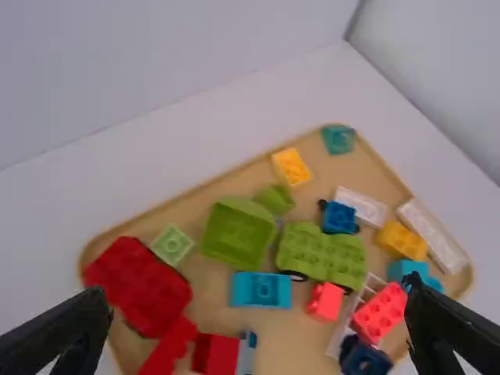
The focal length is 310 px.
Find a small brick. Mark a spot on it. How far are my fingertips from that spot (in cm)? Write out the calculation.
Where the fingertips would meet: pixel (258, 301), depth ≈ 9.5 cm
Small brick: pixel (292, 167), depth ≈ 36.8 cm
Forward = object depth − fingertip depth = 36.8 − 9.5 = 27.3 cm
Right of the fingertips ≈ 4.3 cm
Down from the fingertips ≈ -6.2 cm
Total distance = √(forward² + right² + down²) = √(27.3² + 4.3² + (-6.2)²) = 28.3 cm
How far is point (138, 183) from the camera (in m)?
0.356
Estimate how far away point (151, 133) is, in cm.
39.2
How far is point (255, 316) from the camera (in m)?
0.304
